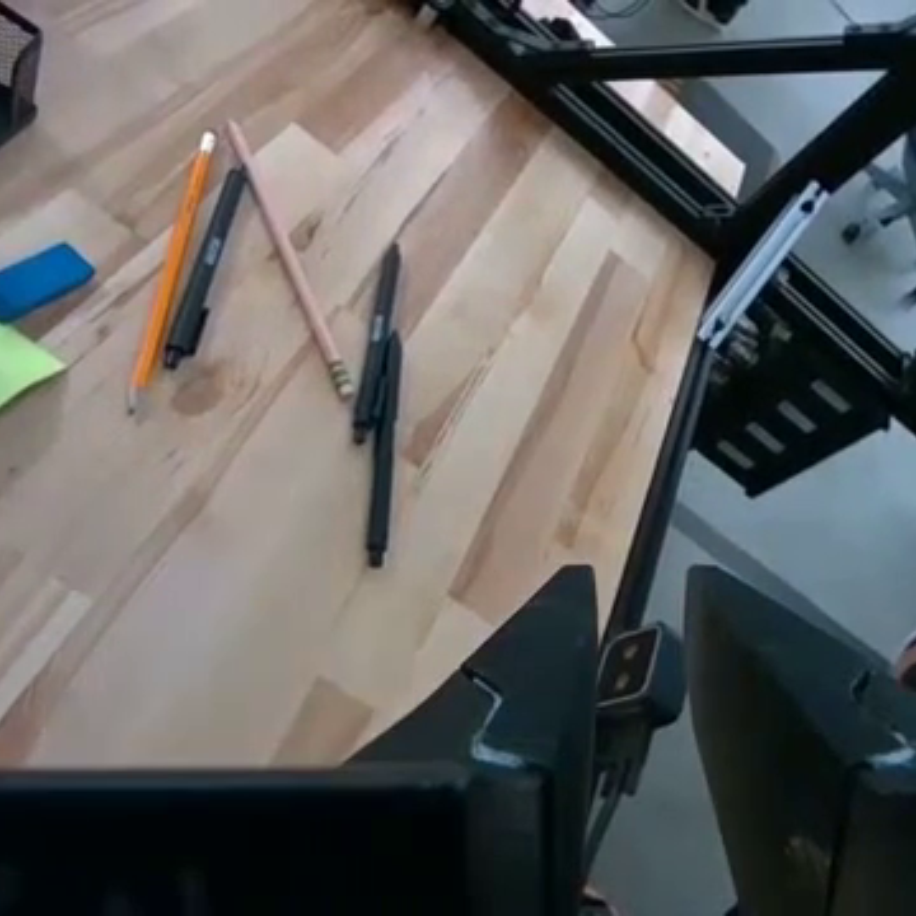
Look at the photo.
Which way would a fan aimed from the small blue block at (34, 281) at the black pen at (194, 304) push the air, right or left as seen by the camera?
=> right
To grab the dark pen at (380, 520) from the side while staying clear of the black pen at (194, 304), approach from its right or left side, camera's view?
=> right
Rotating the picture 90 degrees counterclockwise, which would sit farther right, the dark pen at (380, 520) or the black pen at (194, 304)?
=> the dark pen
Were the small blue block at (34, 281) exchanged with an item placed at the very middle of the picture, in which direction, left or right, would the small blue block at (34, 281) be carried?
=> right
